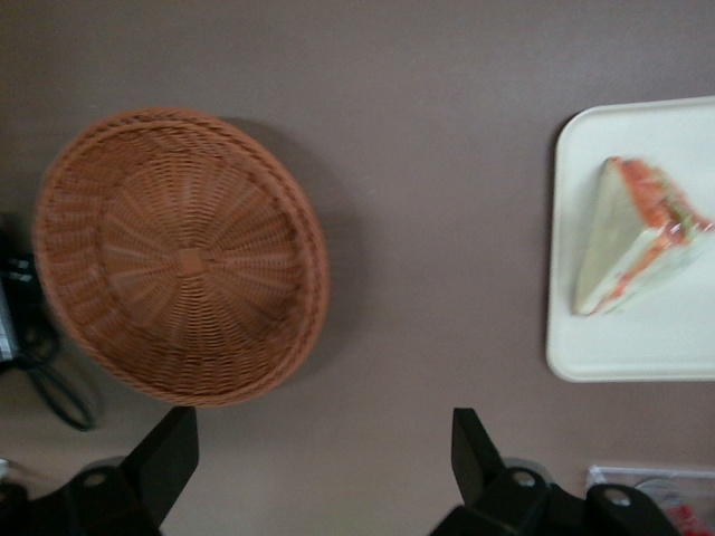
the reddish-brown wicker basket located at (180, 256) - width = 289 millimeters.
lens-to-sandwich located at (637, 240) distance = 335 millimeters.
